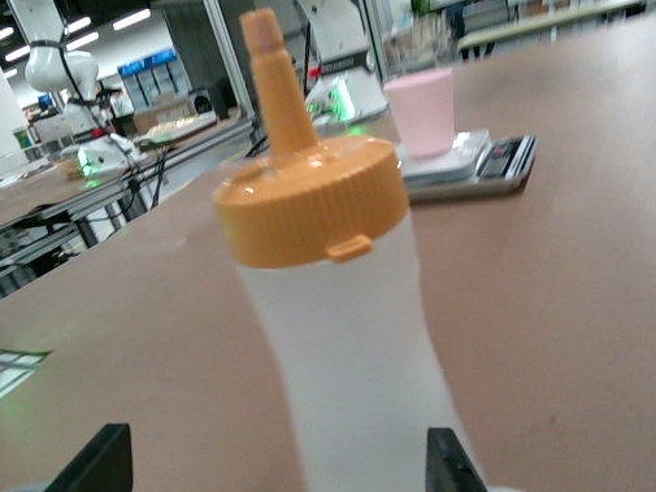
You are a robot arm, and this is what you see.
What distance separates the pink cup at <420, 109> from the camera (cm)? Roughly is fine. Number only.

55

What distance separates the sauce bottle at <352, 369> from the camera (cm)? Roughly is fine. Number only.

16

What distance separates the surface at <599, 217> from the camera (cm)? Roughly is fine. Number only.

41

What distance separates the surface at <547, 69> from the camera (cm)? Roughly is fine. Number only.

111

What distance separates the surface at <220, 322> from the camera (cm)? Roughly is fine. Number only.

42

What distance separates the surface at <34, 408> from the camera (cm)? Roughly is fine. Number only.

37

